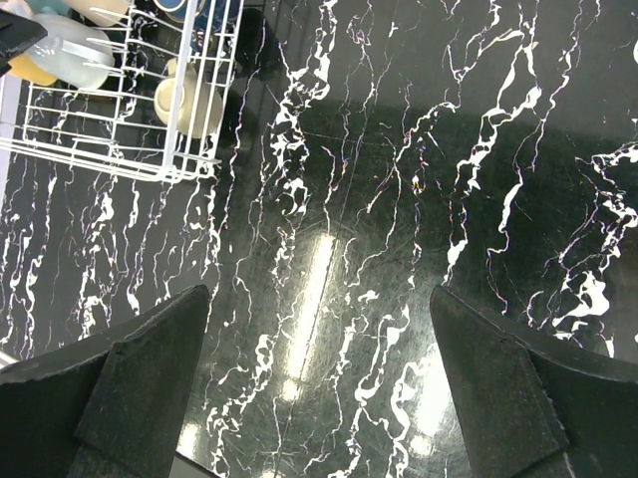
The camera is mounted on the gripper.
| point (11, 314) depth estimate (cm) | 65 |
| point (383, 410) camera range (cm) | 42 |
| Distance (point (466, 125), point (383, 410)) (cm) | 31 |
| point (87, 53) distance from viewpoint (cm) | 48 |
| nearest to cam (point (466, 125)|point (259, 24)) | point (466, 125) |
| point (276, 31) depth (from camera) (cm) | 46 |
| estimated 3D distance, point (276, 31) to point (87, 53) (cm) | 24 |
